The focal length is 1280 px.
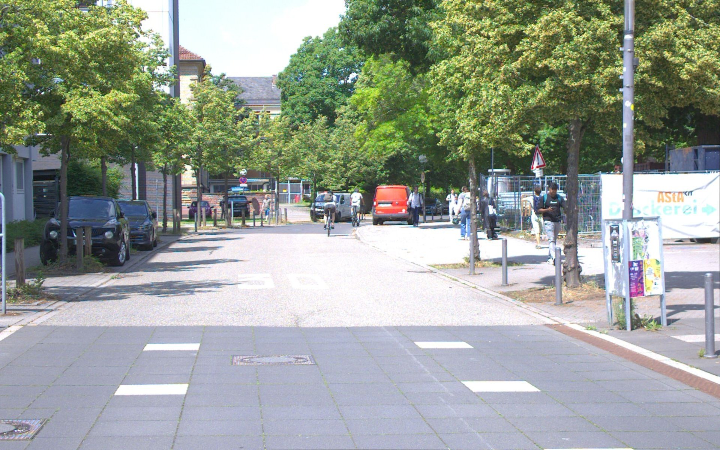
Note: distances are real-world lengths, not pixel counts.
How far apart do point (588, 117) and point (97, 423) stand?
35.6ft

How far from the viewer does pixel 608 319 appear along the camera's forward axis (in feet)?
53.5

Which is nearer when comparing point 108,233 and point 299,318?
point 299,318

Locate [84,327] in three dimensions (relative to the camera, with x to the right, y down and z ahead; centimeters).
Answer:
(-319, 124, 1504)

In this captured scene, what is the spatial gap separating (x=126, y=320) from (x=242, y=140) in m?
42.8

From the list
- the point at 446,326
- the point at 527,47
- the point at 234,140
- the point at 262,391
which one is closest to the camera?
the point at 262,391

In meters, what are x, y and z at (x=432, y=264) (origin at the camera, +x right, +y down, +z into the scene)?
(1.68, 0.98, 28.71)

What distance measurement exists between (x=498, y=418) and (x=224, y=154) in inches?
1990

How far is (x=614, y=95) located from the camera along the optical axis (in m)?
17.7

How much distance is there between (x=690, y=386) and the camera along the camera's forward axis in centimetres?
1079

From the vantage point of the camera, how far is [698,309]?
56.3ft

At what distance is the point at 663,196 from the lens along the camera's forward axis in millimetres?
34116

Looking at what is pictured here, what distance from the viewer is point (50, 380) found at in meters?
10.9

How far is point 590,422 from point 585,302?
944 cm

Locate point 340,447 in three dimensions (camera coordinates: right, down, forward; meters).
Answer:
(-0.11, 1.42, 8.12)

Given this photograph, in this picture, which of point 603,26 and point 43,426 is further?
point 603,26

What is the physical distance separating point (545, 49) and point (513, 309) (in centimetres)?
366

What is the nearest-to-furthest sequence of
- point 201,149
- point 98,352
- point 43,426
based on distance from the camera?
point 43,426, point 98,352, point 201,149

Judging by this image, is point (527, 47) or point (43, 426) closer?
point (43, 426)

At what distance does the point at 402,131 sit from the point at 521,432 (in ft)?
195

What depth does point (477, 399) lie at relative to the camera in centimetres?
1000

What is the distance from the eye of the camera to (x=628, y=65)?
58.0 ft

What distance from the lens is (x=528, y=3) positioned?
1837 cm
